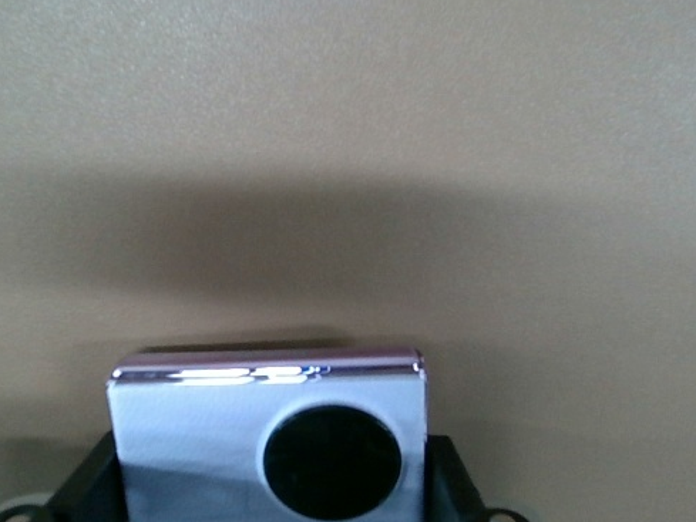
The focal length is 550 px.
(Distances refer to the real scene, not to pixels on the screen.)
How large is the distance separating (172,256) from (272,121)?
42 mm

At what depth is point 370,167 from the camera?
0.140 meters

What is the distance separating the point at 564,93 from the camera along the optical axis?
0.473 feet

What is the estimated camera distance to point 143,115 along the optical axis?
0.127 metres

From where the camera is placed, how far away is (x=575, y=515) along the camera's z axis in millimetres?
180

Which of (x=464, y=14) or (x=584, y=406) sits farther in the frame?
(x=584, y=406)

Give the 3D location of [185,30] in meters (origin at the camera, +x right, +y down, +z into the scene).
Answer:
(-0.038, -0.053, 0.124)

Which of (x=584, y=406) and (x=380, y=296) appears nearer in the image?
(x=380, y=296)

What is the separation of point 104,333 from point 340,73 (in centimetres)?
8.8

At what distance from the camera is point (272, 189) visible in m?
0.137

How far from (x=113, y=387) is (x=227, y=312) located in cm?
3.3

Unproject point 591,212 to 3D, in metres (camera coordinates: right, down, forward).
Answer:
(0.066, -0.013, 0.154)

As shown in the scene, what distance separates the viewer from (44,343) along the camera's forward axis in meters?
0.136

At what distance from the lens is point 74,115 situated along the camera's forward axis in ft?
0.406

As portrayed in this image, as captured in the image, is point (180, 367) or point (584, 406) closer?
point (180, 367)

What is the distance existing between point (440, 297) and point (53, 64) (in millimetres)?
112

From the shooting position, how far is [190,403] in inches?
4.88

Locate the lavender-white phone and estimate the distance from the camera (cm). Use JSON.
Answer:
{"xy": [197, 450], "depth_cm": 12.7}
